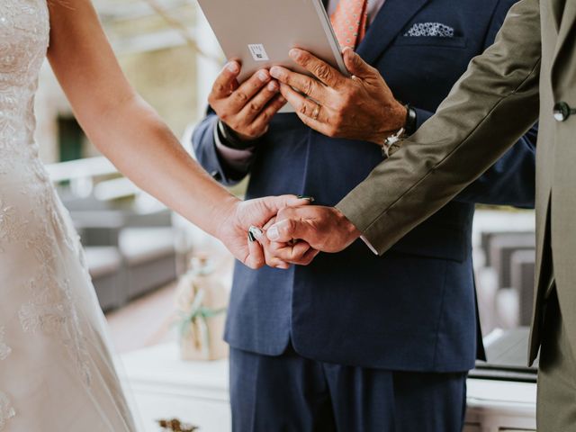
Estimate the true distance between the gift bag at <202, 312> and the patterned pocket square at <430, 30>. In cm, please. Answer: ~98.1 cm
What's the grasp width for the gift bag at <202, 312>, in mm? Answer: ~107 mm
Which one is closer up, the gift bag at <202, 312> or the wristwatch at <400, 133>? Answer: The wristwatch
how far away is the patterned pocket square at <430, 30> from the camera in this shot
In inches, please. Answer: ~71.9 in
